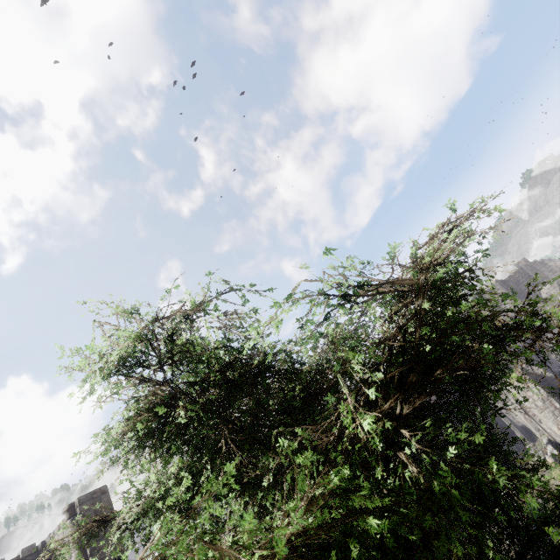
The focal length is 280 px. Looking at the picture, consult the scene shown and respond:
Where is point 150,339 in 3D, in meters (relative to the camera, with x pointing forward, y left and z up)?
(3.71, 1.72, -0.78)

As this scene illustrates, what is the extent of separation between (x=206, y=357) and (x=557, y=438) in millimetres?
29151

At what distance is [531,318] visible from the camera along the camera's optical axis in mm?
2814

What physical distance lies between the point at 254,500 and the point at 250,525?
10.2 feet

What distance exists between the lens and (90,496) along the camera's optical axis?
1307 centimetres

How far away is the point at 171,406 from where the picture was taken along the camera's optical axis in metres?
4.09

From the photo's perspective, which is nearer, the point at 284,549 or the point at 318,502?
the point at 284,549

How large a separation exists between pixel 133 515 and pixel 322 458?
3.75 m

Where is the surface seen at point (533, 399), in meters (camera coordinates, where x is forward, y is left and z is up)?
(19.30, -17.46, -8.23)

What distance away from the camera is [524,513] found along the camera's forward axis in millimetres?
4891

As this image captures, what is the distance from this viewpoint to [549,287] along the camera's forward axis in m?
33.1

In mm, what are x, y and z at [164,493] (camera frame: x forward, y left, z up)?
(4805, 1974, -3656)

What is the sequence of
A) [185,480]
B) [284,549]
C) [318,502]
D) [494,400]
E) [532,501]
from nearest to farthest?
[284,549], [185,480], [318,502], [532,501], [494,400]

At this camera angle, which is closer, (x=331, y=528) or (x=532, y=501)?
(x=331, y=528)

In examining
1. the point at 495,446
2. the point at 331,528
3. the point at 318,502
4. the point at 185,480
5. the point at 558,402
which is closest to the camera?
the point at 185,480

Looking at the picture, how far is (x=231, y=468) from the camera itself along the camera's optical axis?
1803mm

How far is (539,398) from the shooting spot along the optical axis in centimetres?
1919

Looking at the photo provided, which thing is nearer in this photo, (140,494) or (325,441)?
(325,441)

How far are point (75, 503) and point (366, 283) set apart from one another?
17.3 meters

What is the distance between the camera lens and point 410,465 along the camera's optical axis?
2781mm

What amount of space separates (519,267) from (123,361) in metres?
55.7

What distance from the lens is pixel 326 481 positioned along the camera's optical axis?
2398 mm

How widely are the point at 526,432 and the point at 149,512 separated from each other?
113 feet
